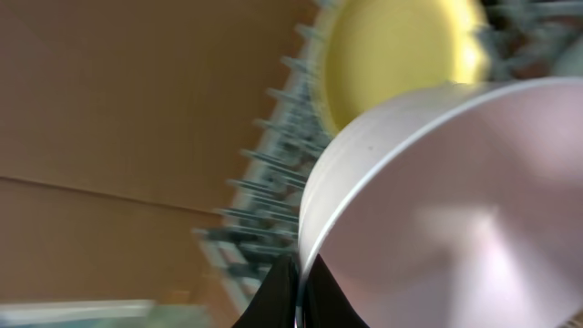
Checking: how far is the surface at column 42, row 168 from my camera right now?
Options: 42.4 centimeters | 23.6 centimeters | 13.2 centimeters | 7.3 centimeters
42.4 centimeters
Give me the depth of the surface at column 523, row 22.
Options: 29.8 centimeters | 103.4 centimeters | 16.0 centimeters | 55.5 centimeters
29.8 centimeters
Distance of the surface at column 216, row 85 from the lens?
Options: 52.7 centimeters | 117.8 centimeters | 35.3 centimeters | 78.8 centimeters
52.7 centimeters
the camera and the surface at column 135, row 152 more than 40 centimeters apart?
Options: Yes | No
Yes
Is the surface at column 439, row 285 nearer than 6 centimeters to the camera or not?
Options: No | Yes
No
